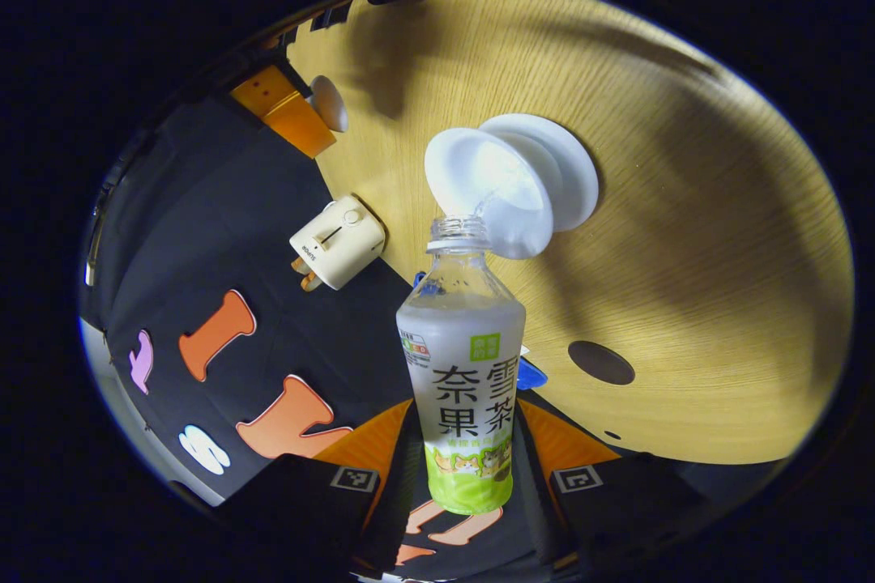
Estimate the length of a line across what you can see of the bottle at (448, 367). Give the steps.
Physical size: about 5.0 cm
Opposite edges: (410, 375), (519, 354)
Size in the image = sqrt((519 - 410)^2 + (375 - 354)^2) = 111 px
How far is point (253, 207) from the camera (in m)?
0.48
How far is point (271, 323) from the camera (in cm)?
49.4
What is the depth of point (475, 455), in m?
0.11
